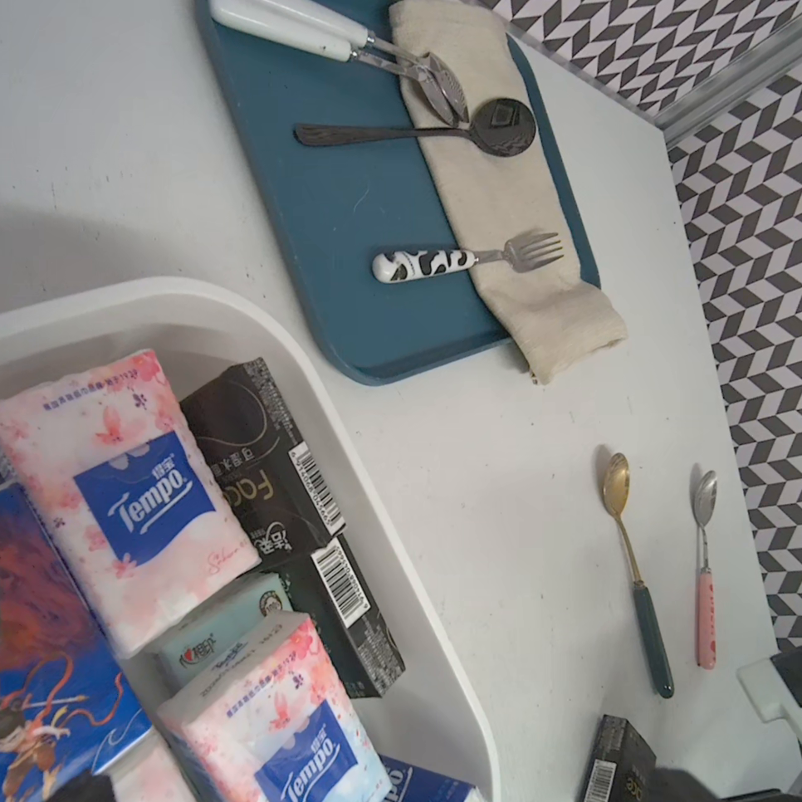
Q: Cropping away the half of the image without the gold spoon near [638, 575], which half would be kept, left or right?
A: Right
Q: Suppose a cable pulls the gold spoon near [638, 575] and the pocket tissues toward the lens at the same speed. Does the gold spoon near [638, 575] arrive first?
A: No
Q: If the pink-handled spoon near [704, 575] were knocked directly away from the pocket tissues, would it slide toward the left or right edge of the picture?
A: Right
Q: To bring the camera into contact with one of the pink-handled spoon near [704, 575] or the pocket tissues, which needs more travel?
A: The pink-handled spoon
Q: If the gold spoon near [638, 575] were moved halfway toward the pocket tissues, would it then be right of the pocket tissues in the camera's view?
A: Yes
